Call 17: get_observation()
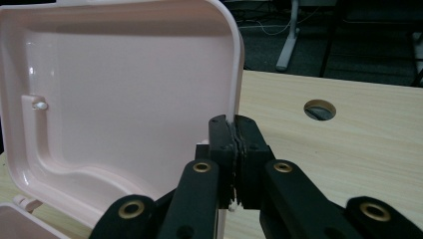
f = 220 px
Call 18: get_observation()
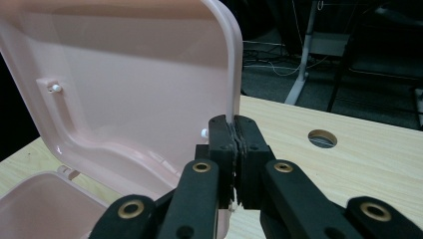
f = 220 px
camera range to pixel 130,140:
196mm.
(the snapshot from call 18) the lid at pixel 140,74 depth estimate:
170mm.
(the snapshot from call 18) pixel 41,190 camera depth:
229mm.
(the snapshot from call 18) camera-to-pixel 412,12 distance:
783mm.
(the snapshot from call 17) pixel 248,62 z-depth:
1494mm.
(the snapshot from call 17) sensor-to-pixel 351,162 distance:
291mm.
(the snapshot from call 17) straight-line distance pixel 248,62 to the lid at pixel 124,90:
1408mm.
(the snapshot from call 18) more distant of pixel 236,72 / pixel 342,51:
Pixel 342,51.
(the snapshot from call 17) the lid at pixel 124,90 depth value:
175mm.
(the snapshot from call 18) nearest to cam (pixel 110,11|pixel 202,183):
Pixel 202,183.
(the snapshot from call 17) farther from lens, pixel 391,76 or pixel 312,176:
Pixel 391,76.
